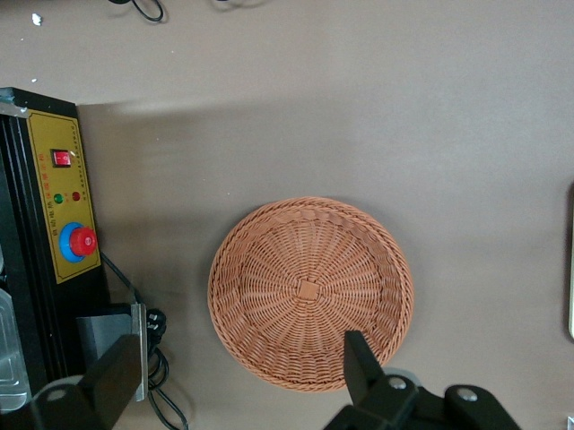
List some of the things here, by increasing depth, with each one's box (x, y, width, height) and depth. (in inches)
black yellow control box: [0, 88, 109, 306]; 18.2 in
round wicker basket: [208, 197, 205, 194]; 21.2 in

